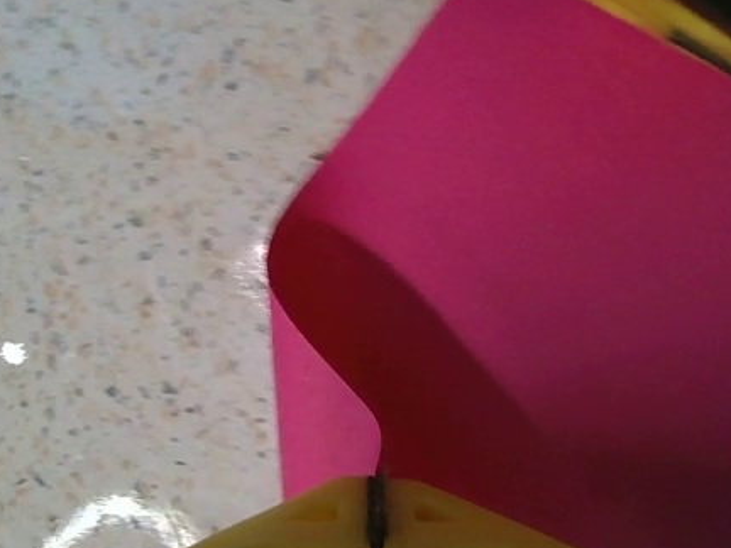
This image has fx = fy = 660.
### quick check: point <298, 171> or point <93, 63> closer to cam?
(A) point <93, 63> (B) point <298, 171>
(B)

### What's the distance from my viewpoint to point <376, 183>?
(A) 252 millimeters (B) 119 millimeters
(B)

### Please report the distance between the lens and point <669, 110>.
(A) 96 millimeters (B) 204 millimeters (C) 436 millimeters (D) 45 millimeters
(A)

### How far away does point <423, 186> sit from the point where this was shot?
(A) 115 millimeters (B) 190 millimeters (C) 524 millimeters (D) 316 millimeters
(A)

### Which one is deeper in the image, point <268, 281> or point <616, 393>?
(A) point <268, 281> (B) point <616, 393>
(A)

### Could you work out the distance between point <376, 183> and point <616, 393>?
(A) 29 millimeters (B) 53 millimeters
(B)

